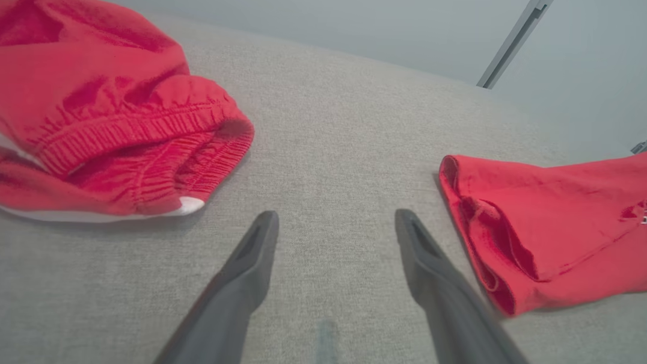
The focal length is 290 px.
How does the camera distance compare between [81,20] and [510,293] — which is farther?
[81,20]

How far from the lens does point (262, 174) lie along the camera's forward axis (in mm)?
197

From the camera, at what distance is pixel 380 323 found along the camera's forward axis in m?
0.15

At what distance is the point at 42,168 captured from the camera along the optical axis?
133mm

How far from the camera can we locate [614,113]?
39.07 inches

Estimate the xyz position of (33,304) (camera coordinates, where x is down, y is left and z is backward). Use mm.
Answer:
(51, 120, -121)

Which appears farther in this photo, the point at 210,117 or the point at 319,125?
the point at 319,125

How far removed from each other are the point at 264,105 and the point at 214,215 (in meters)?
0.12

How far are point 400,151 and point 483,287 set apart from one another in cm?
12.6

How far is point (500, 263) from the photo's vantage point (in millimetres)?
185

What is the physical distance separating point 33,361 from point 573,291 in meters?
0.29

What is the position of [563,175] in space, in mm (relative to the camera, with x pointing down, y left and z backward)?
(-6, -228, -262)

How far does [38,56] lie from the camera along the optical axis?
0.15m

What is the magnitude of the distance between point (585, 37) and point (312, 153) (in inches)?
39.92

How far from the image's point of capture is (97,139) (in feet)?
0.47

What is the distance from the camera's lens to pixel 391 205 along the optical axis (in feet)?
0.68

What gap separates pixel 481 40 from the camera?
2.504 ft

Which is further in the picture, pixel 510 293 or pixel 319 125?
pixel 319 125

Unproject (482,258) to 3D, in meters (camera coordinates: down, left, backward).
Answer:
(0.050, -0.105, -0.186)

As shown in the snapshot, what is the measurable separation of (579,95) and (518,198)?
40.15 inches

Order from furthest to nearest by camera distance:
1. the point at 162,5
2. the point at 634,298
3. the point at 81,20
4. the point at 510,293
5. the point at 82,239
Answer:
1. the point at 162,5
2. the point at 634,298
3. the point at 81,20
4. the point at 510,293
5. the point at 82,239

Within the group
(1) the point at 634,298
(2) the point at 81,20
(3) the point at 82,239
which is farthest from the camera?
(1) the point at 634,298

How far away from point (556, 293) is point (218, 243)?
0.704 ft
